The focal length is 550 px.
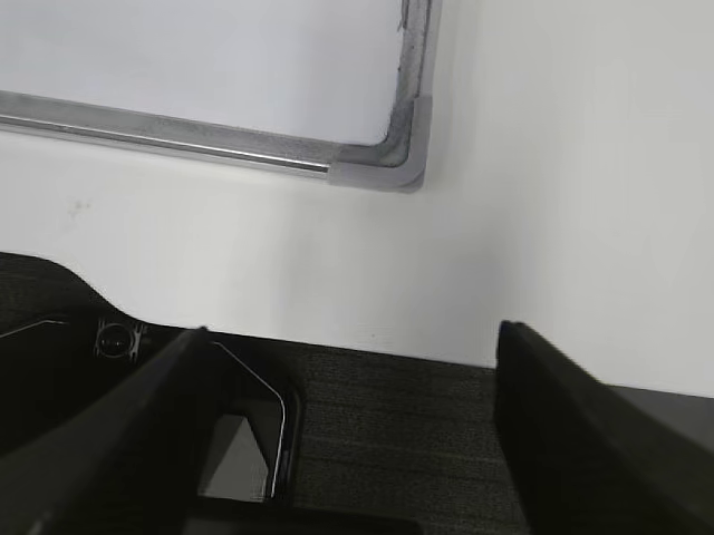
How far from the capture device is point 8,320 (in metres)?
0.968

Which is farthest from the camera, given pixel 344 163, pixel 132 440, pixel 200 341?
pixel 344 163

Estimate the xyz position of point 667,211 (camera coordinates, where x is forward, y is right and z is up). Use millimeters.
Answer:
(278, 155, 18)

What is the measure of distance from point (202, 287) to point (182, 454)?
17.2 centimetres

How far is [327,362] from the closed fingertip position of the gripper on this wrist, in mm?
891

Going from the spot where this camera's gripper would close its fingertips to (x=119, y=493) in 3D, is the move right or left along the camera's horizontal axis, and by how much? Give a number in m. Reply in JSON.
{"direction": "left", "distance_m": 0.031}

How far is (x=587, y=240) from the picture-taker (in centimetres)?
27.5

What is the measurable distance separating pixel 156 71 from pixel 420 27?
0.130 metres

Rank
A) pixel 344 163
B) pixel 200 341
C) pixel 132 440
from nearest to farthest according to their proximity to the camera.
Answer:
1. pixel 132 440
2. pixel 200 341
3. pixel 344 163

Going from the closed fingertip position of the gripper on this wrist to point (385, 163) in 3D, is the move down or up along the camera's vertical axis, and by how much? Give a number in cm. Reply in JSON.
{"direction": "up", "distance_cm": 6.5}

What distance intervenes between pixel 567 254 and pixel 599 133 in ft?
0.213

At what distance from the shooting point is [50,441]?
0.076 m

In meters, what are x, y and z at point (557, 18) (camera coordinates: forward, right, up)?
(0.285, 0.102, 0.118)

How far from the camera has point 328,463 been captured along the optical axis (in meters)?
0.981

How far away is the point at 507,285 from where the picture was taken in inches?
10.68

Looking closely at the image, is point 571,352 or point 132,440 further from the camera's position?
point 571,352

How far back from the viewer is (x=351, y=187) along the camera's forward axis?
10.67 inches

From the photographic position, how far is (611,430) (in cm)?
7.9

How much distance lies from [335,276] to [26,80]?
0.572 feet

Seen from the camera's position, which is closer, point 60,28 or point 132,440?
point 132,440

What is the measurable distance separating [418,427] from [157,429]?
0.962 metres

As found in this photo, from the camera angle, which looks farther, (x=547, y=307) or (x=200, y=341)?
(x=547, y=307)

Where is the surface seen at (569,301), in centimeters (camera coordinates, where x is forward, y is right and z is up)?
(27.2, 10.4, -2.7)

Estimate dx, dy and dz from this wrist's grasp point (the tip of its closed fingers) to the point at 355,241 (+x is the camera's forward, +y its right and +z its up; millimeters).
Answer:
(149, -1, 28)

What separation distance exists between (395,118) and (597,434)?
20.8 cm

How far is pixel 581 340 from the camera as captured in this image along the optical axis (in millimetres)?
270

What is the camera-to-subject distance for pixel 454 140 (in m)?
0.277
